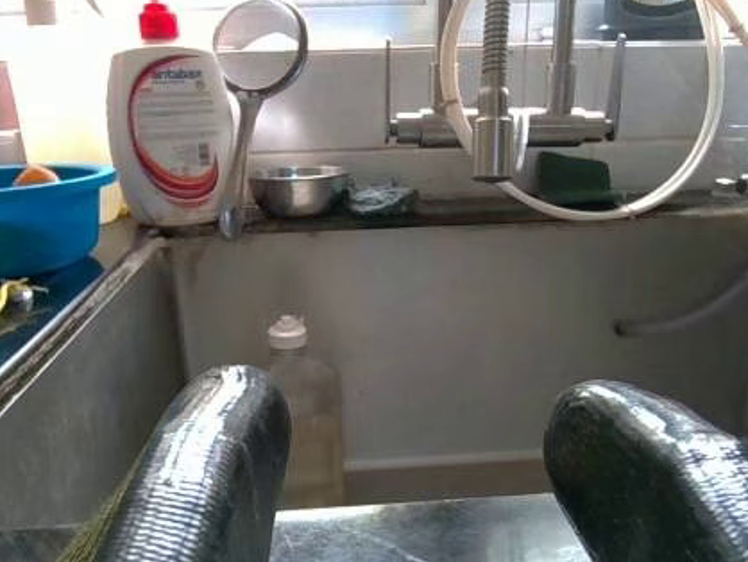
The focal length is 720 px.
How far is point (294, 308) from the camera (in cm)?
60.2
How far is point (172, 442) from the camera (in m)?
0.074
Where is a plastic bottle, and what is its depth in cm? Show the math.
Position in the image: (169, 106)
Opposite edges: (170, 11), (170, 224)
Size in the image = 224 - 11 = 213 px
Actual size ≈ 15.7 cm
Depth = focal length × actual size / size in the image = 720 × 15.7 / 213 = 53.1 cm
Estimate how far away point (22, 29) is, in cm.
54.2
